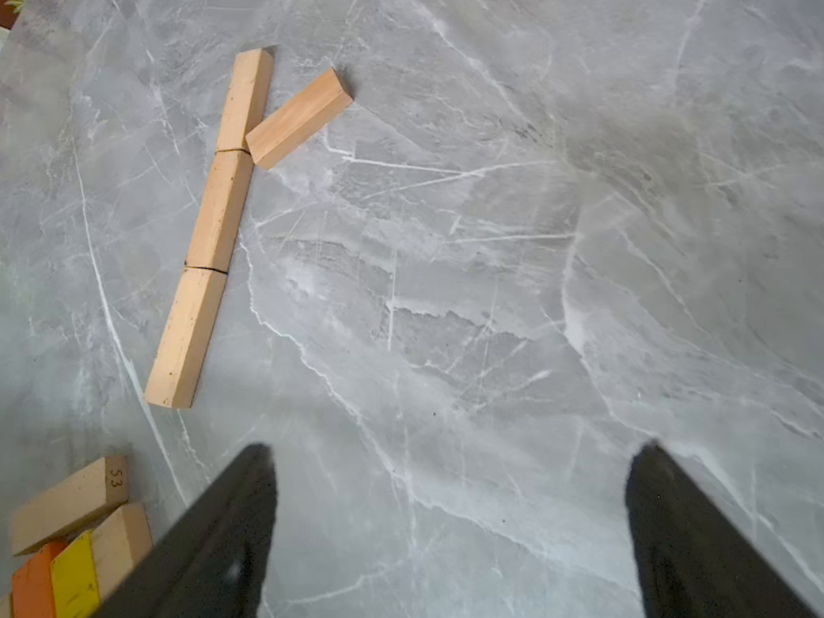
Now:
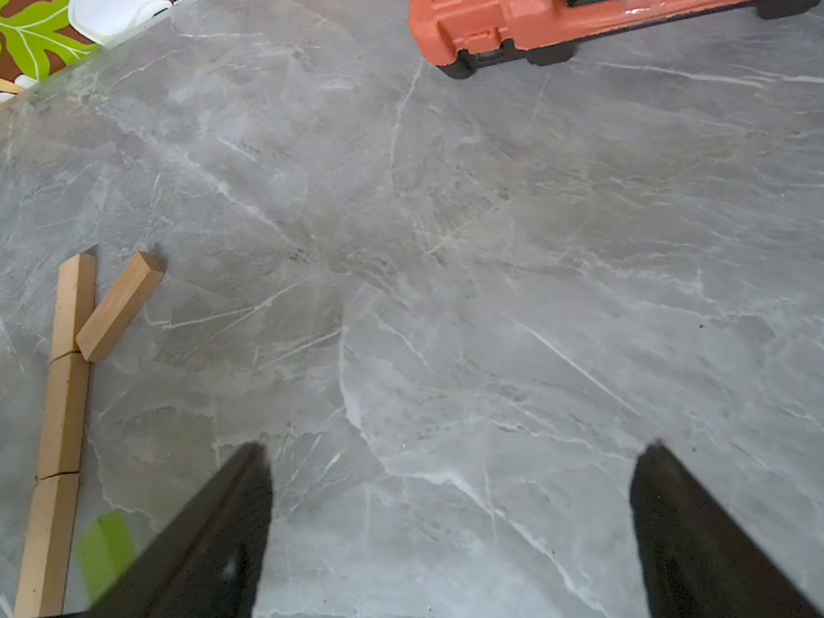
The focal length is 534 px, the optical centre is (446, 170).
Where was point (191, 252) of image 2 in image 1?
[390, 88]
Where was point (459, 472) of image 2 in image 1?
[714, 454]
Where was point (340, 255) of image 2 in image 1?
[586, 149]
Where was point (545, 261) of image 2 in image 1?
out of view
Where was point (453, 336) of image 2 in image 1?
[734, 294]
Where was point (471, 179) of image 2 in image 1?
[798, 113]
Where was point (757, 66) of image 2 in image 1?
out of view
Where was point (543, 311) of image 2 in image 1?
out of view
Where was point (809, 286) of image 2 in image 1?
out of view
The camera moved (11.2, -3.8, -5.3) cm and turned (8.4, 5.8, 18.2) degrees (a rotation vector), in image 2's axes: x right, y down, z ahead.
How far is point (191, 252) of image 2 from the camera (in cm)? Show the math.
Same point in image 1: (390, 88)
Lens distortion: small
Corrected for the turn = (390, 88) rotated by (-8.4, -5.8, -18.2) degrees = (325, 195)
Disparity in x = 325 − 191 = 134 px
Pixels from centre = 325 − 446 = -121 px
Depth = (focal length × move right − pixels from centre × move ahead) ÷ disparity = (534 × 11.2 − (-121) × (-5.3)) ÷ 134 = (5980.8 − 641.3) ÷ 134 = 5339.5 ÷ 134 = 39.8 cm
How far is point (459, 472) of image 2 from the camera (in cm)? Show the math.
Same point in image 1: (714, 454)
Lens distortion: small, but non-square pixels can throw off triangulation
Depth by eye ≈ 26.3 cm
